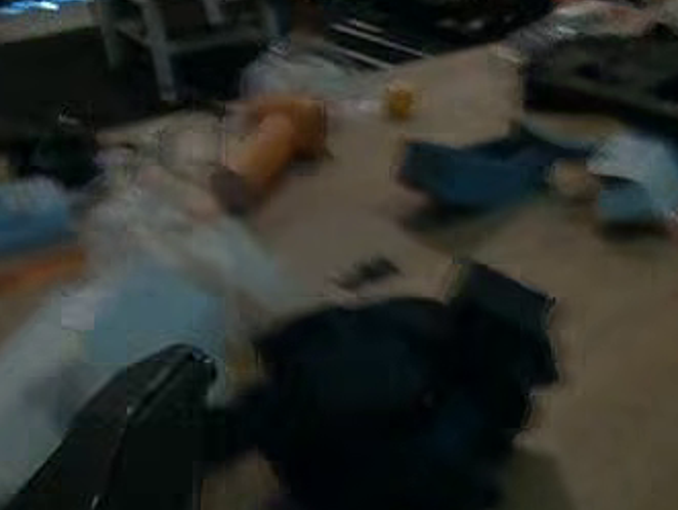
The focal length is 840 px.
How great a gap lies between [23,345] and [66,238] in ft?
0.666

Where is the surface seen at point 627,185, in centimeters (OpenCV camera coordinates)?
(15.1, -3.7, 42.8)

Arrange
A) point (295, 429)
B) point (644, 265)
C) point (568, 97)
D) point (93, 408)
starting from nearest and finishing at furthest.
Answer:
1. point (93, 408)
2. point (295, 429)
3. point (644, 265)
4. point (568, 97)

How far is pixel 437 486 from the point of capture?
0.809 feet

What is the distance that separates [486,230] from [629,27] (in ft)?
1.085

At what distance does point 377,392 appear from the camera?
0.241 meters

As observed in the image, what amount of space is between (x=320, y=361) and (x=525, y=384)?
64 mm

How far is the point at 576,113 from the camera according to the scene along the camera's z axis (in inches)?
20.10

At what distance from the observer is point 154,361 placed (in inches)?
4.10

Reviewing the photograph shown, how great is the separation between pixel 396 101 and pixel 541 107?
0.454ft

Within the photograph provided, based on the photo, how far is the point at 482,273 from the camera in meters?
0.268

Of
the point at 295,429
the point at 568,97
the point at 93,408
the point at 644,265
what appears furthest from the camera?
the point at 568,97

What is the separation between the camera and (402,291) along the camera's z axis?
40.9 cm

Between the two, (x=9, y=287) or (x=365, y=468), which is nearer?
(x=365, y=468)

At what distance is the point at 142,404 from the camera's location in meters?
0.090

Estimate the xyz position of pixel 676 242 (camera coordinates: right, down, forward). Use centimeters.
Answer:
(16.1, -0.6, 38.8)

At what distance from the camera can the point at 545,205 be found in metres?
0.442

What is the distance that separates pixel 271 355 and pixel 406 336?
0.042m

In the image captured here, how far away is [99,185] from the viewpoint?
54.5 centimetres

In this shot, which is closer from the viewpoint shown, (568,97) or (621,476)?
(621,476)

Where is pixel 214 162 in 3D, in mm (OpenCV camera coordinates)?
(-79, -59, 539)

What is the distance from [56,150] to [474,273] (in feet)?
1.210

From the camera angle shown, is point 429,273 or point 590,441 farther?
point 429,273
